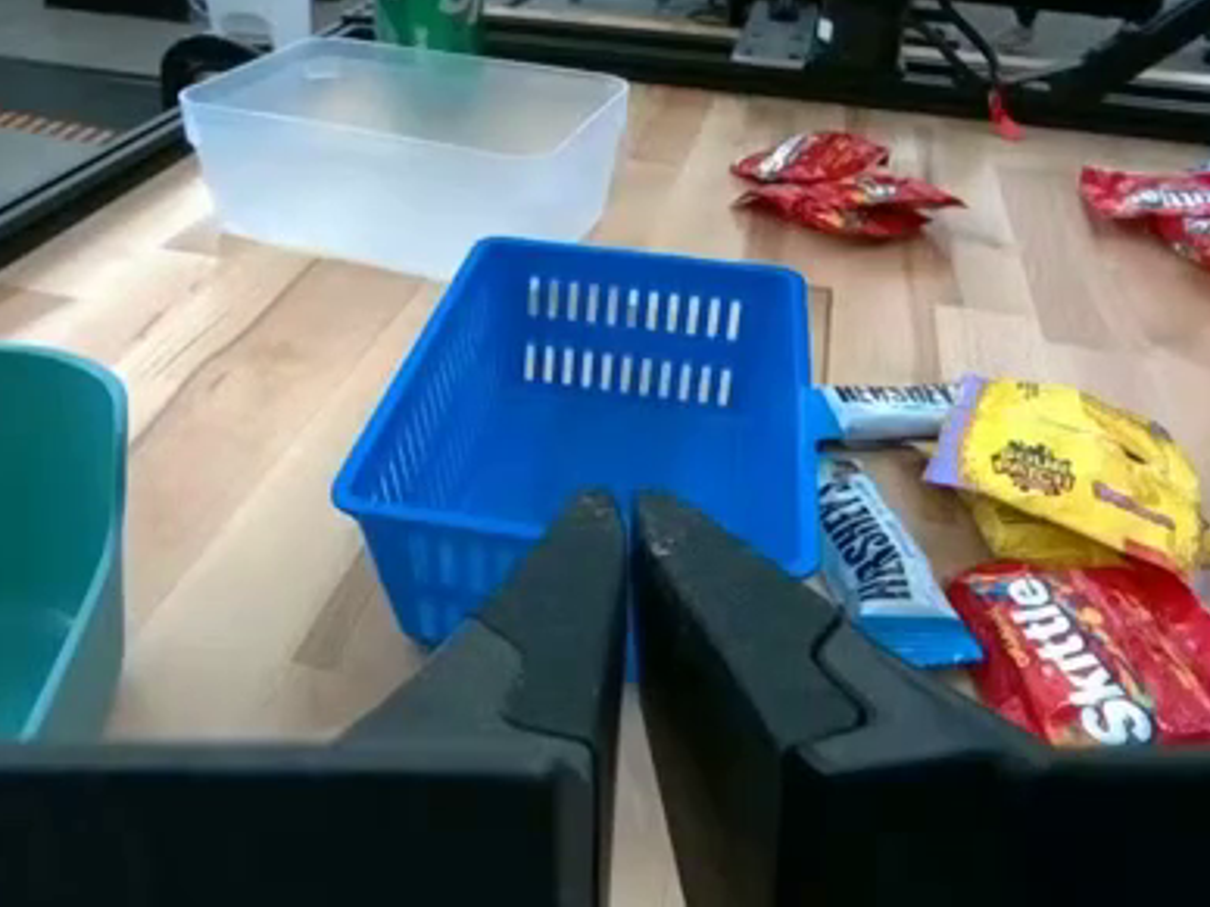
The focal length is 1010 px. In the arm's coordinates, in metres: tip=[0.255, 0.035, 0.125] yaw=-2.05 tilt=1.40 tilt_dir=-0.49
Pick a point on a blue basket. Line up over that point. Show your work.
Blue basket: pixel (606, 366)
Where the gripper would land: below the image
Offset right in the image ≈ 0.019 m
Offset up in the image ≈ 0.228 m
Image right, in the arm's axes = (cos(yaw), sin(yaw)) = (cos(-2.05), sin(-2.05)) = (-0.461, -0.887)
Image up, in the arm's axes = (-sin(yaw), cos(yaw)) = (0.887, -0.461)
Move = offset right × image right + offset up × image up = 0.019 × (-0.461, -0.887) + 0.228 × (0.887, -0.461) = (0.193, -0.122) m
New position = tip + move = (0.255, 0.035) + (0.193, -0.122) = (0.448, -0.087) m
Length of the move = √(0.193² + (-0.122)²) = 0.228 m
Lined up before moving (within 0.02 m)? 0.228 ≥ 0.02, so no
